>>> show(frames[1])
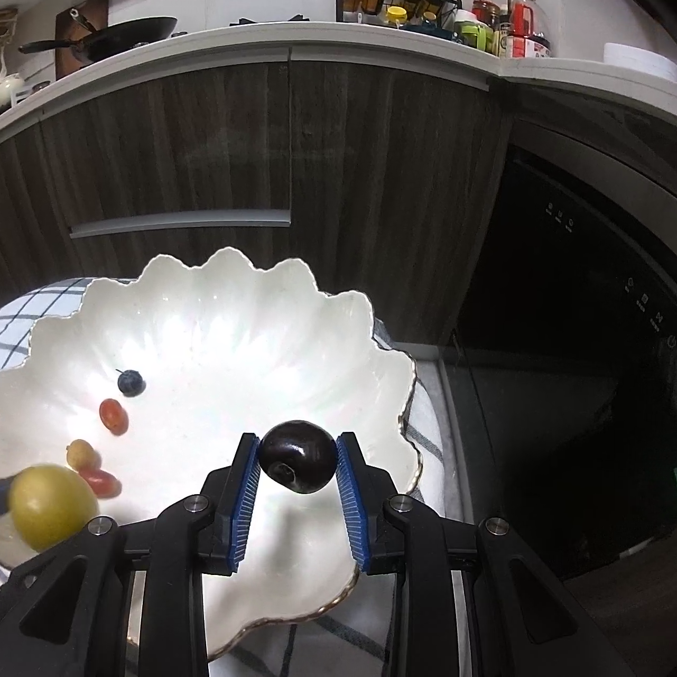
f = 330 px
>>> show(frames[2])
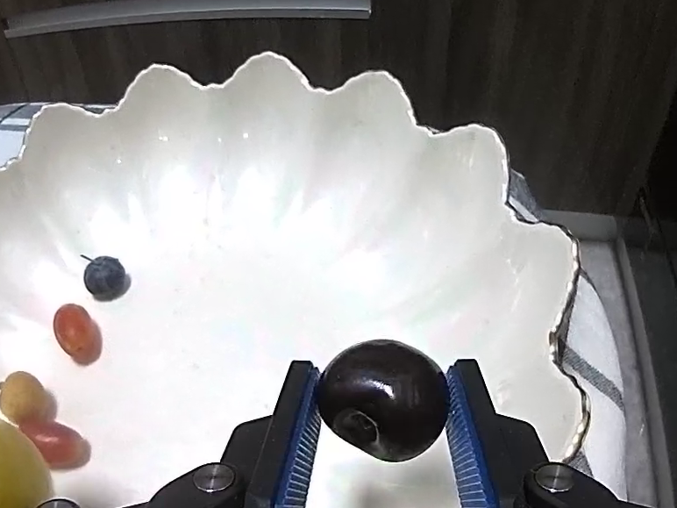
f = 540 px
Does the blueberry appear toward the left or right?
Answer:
left
